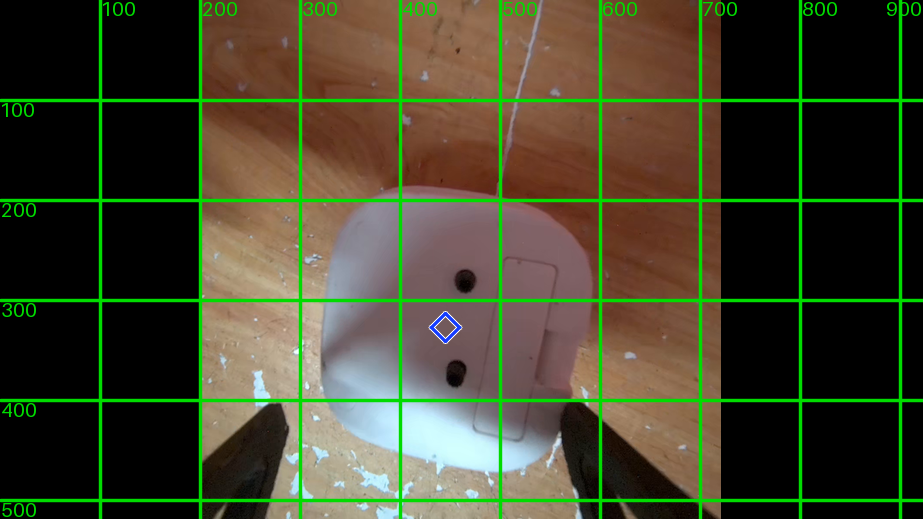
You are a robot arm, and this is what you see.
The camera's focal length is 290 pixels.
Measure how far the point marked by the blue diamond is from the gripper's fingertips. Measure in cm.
2.9
